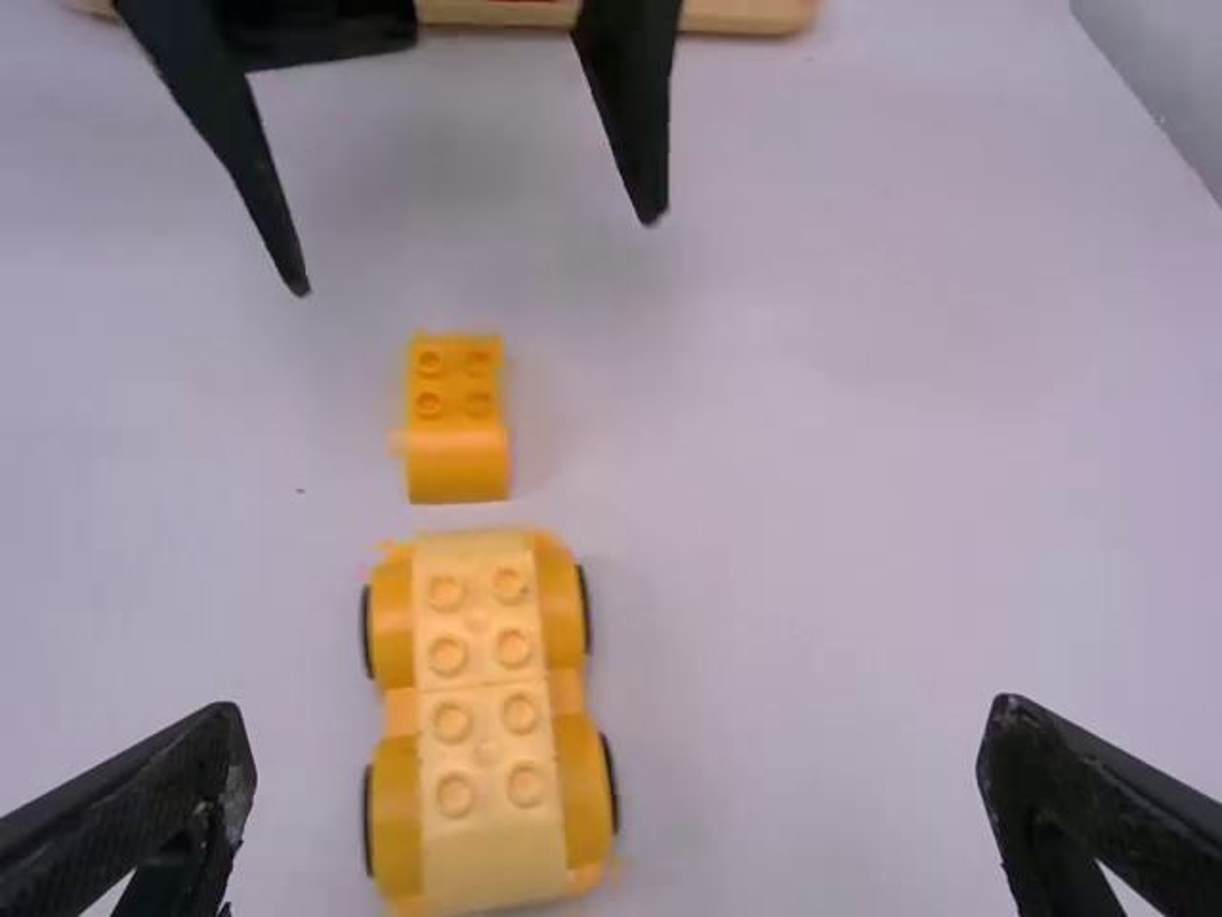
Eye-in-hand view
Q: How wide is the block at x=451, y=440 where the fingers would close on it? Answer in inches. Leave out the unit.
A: 1.2
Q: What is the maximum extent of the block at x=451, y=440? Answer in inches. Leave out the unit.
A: 2.2
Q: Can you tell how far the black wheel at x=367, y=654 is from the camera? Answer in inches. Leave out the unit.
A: 8.0
